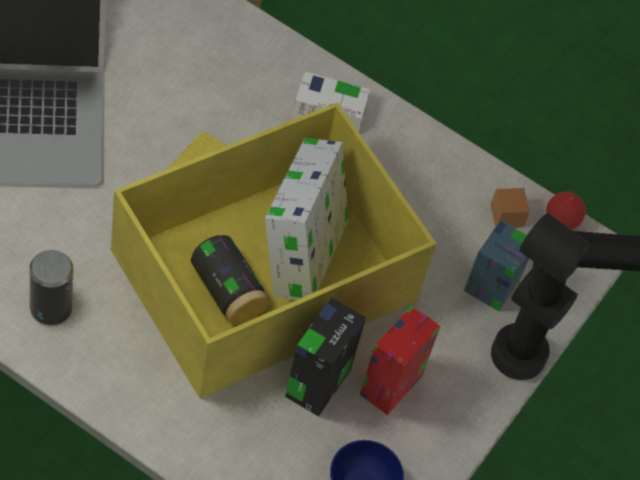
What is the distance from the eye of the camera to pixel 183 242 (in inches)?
114.60

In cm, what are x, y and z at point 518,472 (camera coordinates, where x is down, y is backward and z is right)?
(47.4, -367.3, 40.4)

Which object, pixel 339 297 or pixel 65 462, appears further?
pixel 65 462

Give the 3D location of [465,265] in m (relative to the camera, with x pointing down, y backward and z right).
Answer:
(0.042, -2.960, 0.239)

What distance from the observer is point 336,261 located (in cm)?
292.9

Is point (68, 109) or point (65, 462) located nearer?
point (68, 109)

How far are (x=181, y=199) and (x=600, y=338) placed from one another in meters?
1.332

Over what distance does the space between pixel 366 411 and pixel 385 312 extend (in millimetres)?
178

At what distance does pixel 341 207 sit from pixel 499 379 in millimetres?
373

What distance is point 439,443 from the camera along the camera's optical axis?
2.775 metres

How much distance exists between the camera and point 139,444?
8.887 feet

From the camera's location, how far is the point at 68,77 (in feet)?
10.008

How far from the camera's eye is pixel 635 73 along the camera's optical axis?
4294mm

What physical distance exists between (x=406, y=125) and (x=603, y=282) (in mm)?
435

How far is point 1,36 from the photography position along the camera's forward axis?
301.1 cm

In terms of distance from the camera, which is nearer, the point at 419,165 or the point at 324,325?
the point at 324,325

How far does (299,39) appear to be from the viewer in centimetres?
317.6

